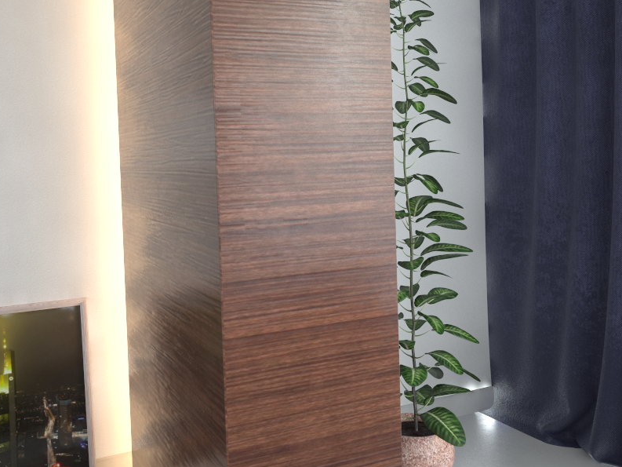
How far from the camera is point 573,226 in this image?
2.69m

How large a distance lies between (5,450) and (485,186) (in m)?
2.19

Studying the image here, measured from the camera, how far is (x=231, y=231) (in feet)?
4.97

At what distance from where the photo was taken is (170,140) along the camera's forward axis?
1.80 metres

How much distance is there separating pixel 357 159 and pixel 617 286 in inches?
53.4

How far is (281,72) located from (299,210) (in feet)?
1.03

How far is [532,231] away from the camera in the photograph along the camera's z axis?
2.89 metres

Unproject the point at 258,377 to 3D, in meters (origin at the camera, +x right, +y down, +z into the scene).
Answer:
(-0.12, 0.32, 1.57)

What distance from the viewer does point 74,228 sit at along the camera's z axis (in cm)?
248

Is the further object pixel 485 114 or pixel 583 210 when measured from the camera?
pixel 485 114

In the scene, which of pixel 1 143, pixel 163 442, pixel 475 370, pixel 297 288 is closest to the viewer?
pixel 297 288

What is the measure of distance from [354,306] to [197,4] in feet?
2.59

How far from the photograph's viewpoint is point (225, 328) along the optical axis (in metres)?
1.53

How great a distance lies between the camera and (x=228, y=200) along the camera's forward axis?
151 centimetres

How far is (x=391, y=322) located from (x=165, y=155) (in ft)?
2.42

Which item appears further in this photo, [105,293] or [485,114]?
[485,114]

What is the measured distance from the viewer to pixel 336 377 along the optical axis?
5.46 feet

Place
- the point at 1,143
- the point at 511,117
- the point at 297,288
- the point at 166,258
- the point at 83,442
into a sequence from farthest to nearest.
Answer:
1. the point at 511,117
2. the point at 83,442
3. the point at 1,143
4. the point at 166,258
5. the point at 297,288

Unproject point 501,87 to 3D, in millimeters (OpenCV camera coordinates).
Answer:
(820, -628, 2952)

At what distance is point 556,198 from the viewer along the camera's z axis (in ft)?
9.11

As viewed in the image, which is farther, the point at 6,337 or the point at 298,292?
the point at 6,337

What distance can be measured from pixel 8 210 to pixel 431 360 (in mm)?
1840

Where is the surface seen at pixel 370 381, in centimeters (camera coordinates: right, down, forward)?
(14, 35, 171)
